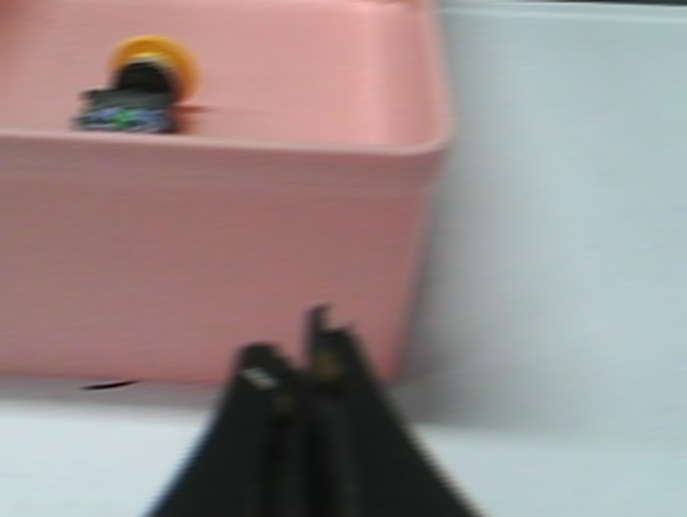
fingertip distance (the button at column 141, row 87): 32.2 cm.
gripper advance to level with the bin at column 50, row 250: 16.1 cm.
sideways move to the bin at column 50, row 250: Left: 7.2 cm.
